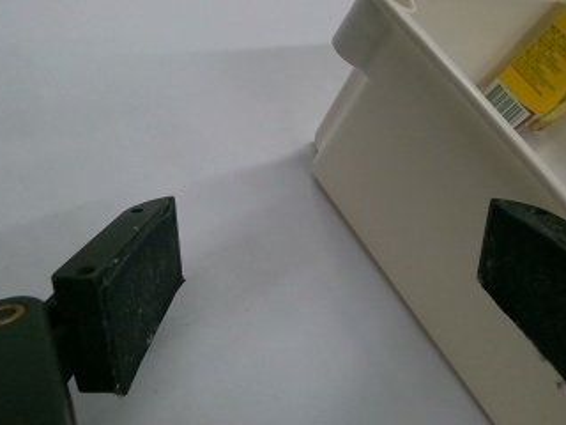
Q: Along the camera's depth axis, how much farther is the pack located at [559, 61] than pixel [36, 252]?
A: It's 0.127 meters farther away.
Q: How far away from the viewer does pixel [397, 367] sit?
A: Roughly 0.156 meters.
Q: Is the camera more than 0.1 meters away from pixel [57, 84]? True or false?
A: True
Q: Give me the range from the camera to pixel [542, 392].
A: 0.135 meters, roughly.
Q: I'm wondering how far pixel [36, 252] is from the pack located at [559, 61].
A: About 0.313 meters, straight-line.
Q: Is pixel [347, 91] at less than 0.095 meters from the camera? True or false?
A: False
Q: depth from camera for pixel [121, 124]
A: Looks like 0.158 meters.
